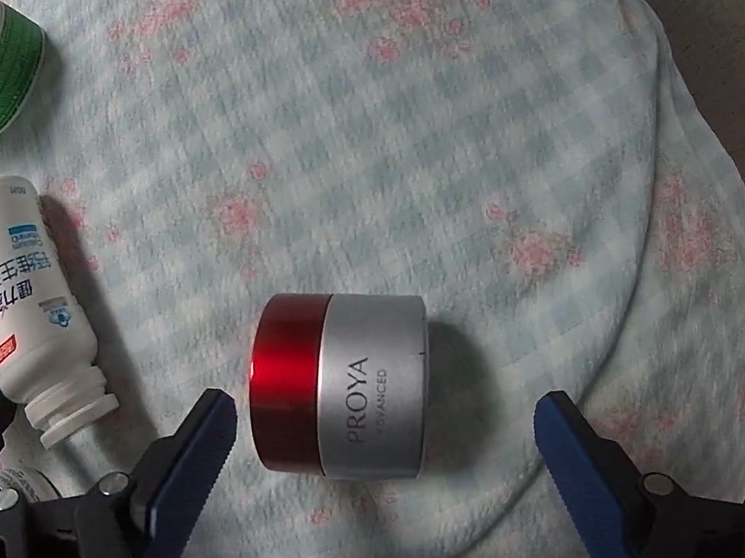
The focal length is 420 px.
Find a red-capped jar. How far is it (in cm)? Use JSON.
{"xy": [337, 383], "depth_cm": 9.5}
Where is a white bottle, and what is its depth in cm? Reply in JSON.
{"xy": [36, 336], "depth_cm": 11.1}
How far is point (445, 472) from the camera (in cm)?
13.7
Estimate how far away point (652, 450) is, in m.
0.139
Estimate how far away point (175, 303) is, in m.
0.142
